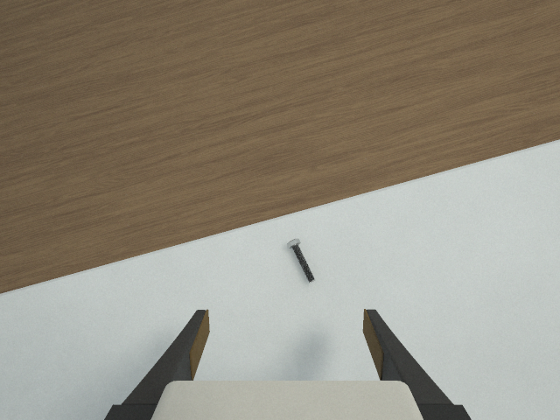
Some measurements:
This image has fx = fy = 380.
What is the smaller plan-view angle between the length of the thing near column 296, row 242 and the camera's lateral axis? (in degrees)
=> About 65 deg.
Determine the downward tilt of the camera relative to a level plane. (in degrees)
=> About 72 deg.
